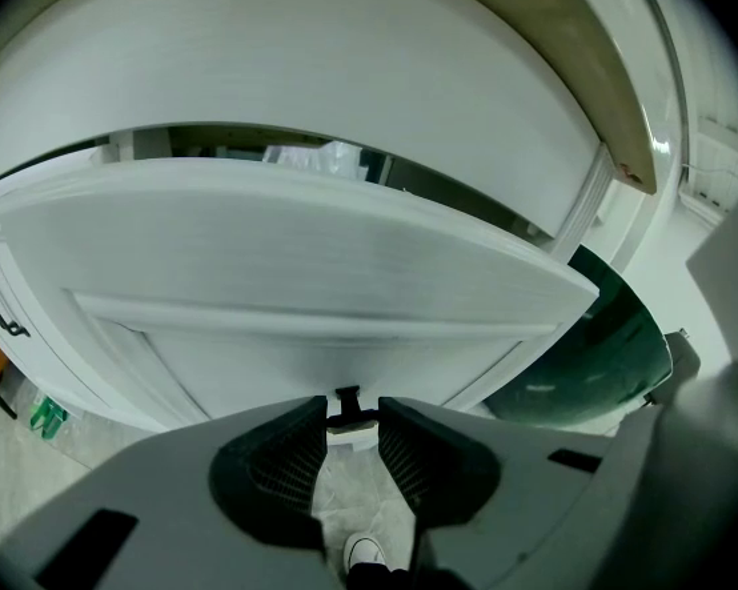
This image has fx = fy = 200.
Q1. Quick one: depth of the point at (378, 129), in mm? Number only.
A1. 72

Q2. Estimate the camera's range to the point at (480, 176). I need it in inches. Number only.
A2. 3.7

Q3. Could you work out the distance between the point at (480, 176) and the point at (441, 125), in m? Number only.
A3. 0.036

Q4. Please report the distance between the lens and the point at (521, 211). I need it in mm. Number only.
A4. 115

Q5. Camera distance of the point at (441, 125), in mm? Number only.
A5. 74

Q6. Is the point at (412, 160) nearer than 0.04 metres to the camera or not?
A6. No

